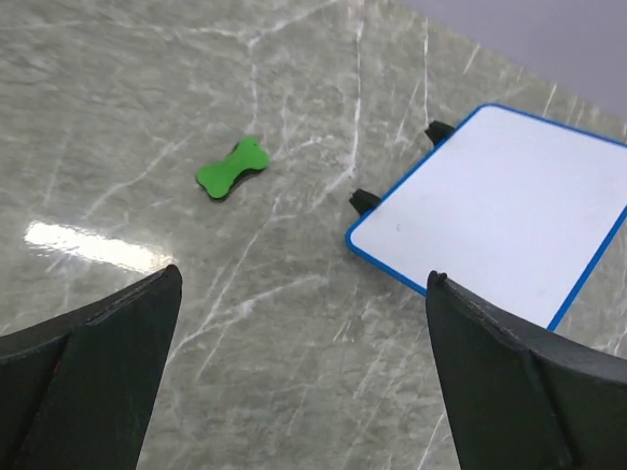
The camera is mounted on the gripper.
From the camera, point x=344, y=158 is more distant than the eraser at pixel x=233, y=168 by 6.8 centimeters.
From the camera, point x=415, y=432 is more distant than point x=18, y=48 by 7.0 centimeters.
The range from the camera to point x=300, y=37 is 49.8 centimeters.
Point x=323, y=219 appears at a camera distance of 46.7 centimeters.
